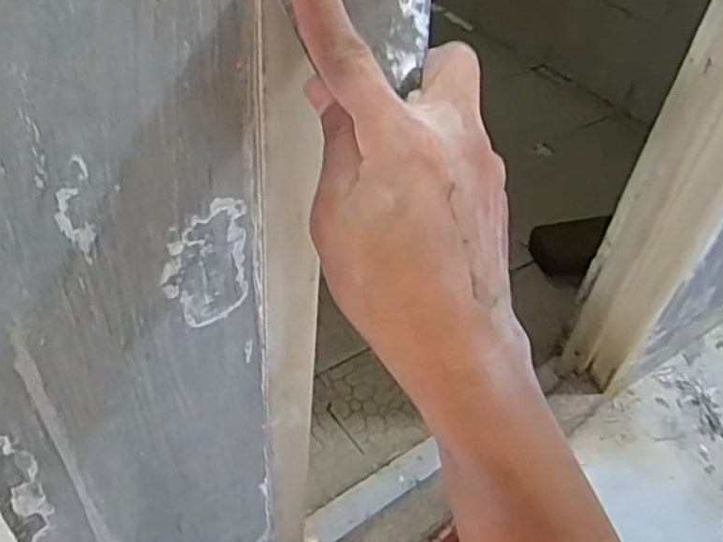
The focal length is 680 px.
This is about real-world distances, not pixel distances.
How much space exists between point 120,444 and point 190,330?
0.289 feet

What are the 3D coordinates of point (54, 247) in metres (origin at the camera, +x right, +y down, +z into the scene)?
(-0.130, -0.010, 0.286)

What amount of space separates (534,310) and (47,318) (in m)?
1.292

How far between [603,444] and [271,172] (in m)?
0.968

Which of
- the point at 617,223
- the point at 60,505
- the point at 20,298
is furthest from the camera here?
the point at 617,223

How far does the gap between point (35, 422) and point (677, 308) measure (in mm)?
963

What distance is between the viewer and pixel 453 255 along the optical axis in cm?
24.9

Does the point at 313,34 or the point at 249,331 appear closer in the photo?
the point at 313,34

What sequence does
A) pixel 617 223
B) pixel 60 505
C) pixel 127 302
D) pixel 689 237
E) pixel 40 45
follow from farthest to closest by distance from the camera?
1. pixel 617 223
2. pixel 689 237
3. pixel 60 505
4. pixel 127 302
5. pixel 40 45

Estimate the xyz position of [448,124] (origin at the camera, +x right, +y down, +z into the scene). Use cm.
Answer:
(3.3, -5.5, 26.0)

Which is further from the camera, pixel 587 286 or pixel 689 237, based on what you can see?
pixel 587 286

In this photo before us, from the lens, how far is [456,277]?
0.249m

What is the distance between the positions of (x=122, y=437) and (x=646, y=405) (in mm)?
1029

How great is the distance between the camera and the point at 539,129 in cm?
181.0

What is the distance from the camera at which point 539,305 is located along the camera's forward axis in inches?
58.32

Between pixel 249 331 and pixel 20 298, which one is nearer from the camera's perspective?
pixel 20 298

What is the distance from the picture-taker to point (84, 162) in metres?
0.271

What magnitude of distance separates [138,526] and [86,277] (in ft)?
0.796

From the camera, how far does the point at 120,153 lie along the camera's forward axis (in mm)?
278

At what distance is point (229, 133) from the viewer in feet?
1.010

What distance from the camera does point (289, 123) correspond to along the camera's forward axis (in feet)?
1.050

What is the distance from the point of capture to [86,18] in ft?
0.774

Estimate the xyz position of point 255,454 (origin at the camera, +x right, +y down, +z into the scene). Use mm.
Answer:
(-80, 139, 514)
